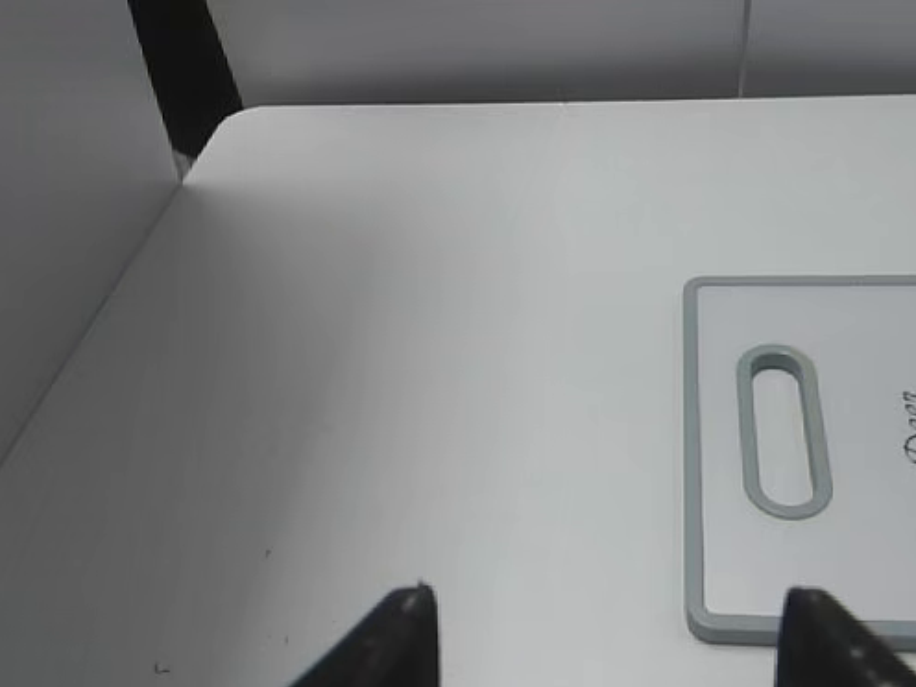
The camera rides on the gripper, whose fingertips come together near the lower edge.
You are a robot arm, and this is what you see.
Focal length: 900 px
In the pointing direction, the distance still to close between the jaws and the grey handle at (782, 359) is 14 inches.
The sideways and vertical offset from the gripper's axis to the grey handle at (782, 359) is 4 inches right and 3 inches down.
